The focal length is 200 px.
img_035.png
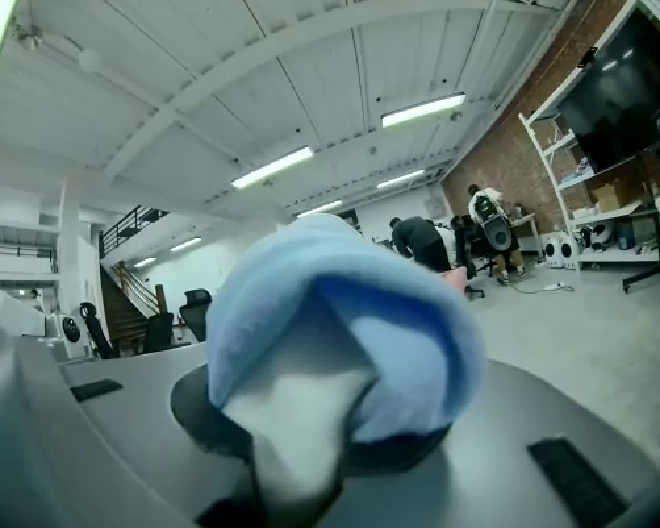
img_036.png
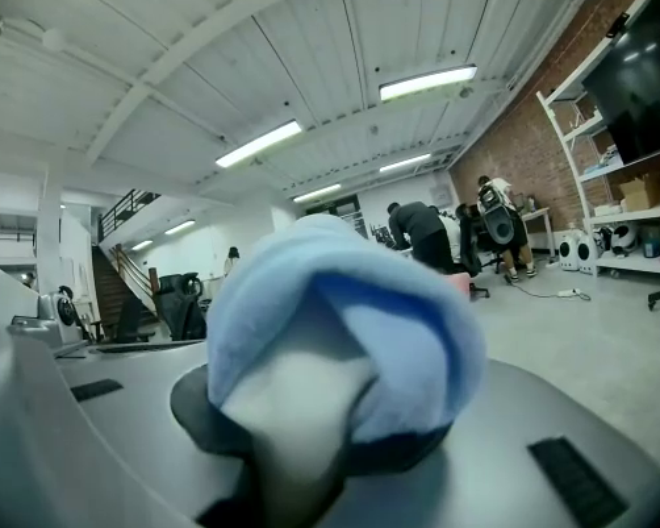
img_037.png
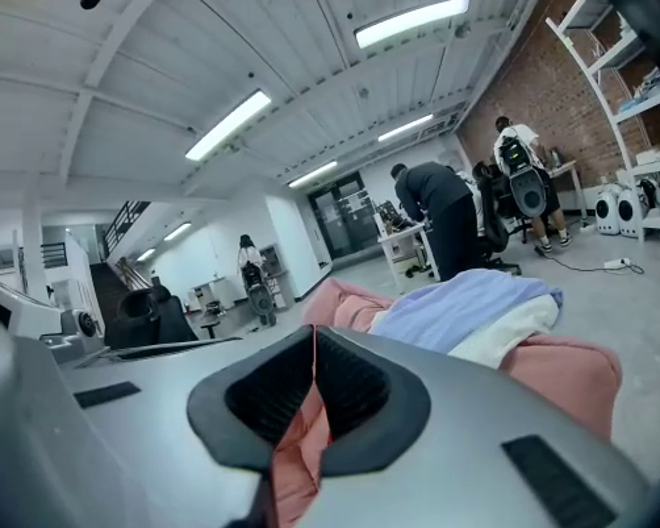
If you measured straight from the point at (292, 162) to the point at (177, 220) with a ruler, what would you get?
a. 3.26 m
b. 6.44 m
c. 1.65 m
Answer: a
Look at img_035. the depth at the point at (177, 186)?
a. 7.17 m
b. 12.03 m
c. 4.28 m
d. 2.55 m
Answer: d
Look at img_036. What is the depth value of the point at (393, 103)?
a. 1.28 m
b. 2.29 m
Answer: b
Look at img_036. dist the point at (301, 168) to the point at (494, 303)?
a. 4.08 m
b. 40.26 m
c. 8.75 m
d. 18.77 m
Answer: a
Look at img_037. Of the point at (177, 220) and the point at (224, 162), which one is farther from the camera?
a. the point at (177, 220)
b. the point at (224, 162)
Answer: a
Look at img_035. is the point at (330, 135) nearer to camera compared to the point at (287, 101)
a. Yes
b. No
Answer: b
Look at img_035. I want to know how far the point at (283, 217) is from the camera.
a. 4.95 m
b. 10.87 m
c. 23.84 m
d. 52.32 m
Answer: a
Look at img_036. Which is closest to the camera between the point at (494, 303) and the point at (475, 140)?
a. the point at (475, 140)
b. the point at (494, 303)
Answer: b
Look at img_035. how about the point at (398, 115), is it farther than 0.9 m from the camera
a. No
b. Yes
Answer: b
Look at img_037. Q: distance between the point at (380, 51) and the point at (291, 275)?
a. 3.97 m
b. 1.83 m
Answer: a
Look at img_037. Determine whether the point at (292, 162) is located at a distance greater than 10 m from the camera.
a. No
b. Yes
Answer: a
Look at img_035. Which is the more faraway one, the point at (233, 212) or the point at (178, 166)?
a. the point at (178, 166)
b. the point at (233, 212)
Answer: b
